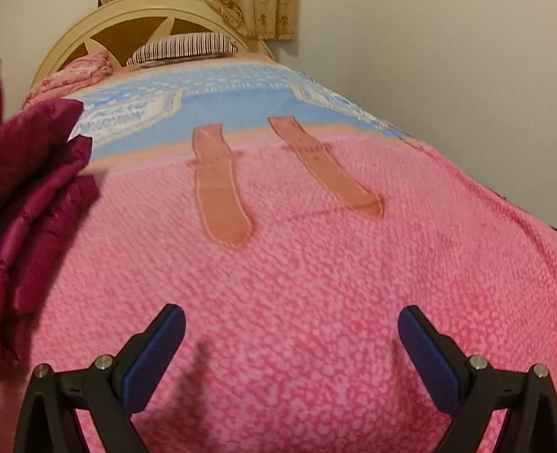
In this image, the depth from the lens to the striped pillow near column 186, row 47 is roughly 1098 millimetres.
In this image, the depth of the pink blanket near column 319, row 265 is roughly 173 millimetres.
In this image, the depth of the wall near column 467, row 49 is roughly 683 millimetres.
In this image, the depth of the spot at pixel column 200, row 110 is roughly 437 millimetres.
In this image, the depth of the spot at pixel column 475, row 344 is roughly 121 millimetres.
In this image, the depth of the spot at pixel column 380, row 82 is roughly 1355 millimetres.
